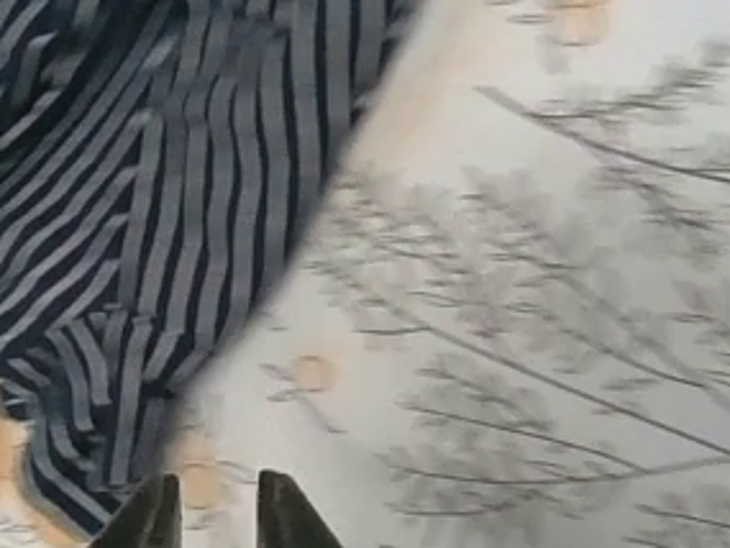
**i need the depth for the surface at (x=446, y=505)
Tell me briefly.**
Along the camera's viewing axis, the surface at (x=446, y=505) is 20.8 centimeters out.

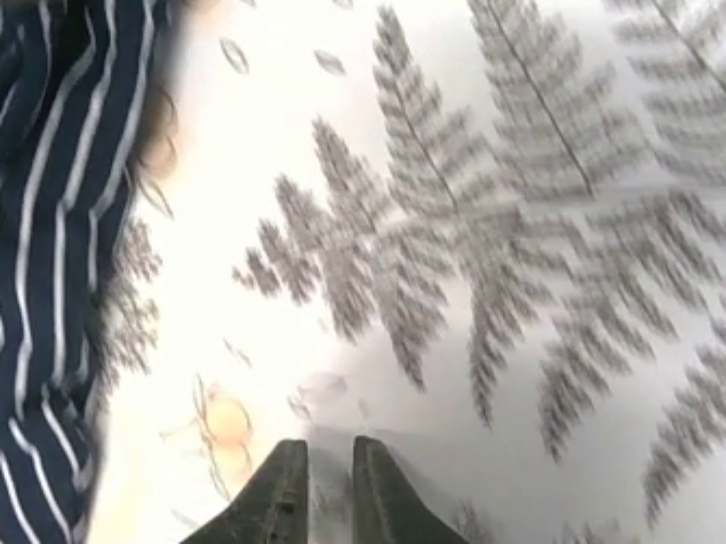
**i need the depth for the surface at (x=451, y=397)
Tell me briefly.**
Along the camera's viewing axis, the surface at (x=451, y=397) is 14.5 centimeters out.

